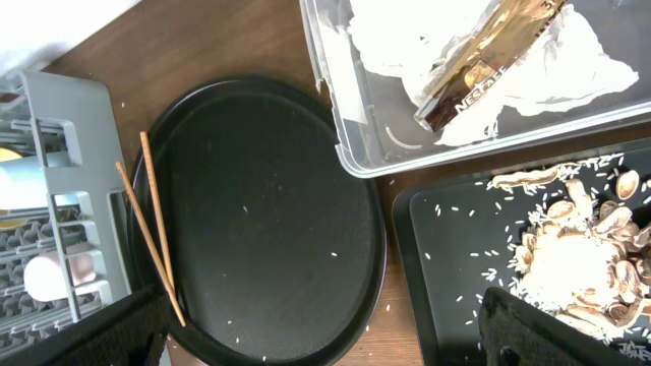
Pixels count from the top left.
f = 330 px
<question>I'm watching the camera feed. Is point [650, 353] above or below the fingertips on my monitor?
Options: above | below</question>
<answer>below</answer>
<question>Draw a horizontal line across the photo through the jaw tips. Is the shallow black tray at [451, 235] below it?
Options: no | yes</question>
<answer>no</answer>
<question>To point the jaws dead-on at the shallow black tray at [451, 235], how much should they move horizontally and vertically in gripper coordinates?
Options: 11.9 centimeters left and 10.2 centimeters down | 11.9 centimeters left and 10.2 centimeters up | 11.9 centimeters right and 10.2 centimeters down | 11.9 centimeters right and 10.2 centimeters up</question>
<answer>11.9 centimeters right and 10.2 centimeters down</answer>
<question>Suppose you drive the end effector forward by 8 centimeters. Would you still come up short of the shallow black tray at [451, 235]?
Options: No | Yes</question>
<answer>Yes</answer>
